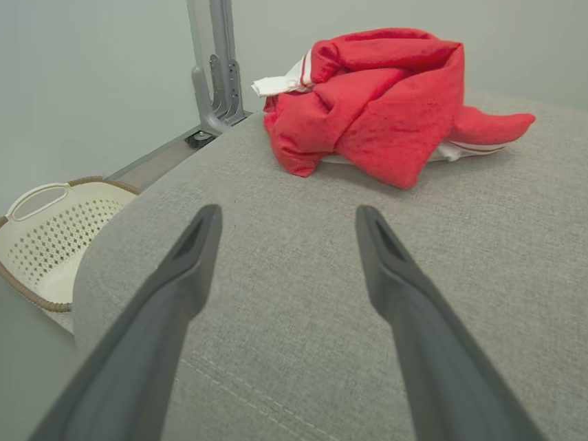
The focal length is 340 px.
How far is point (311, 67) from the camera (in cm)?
33.6
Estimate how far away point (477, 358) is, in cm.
6.3
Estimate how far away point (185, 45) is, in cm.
80.5
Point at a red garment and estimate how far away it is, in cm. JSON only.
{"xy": [380, 109], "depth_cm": 24.6}
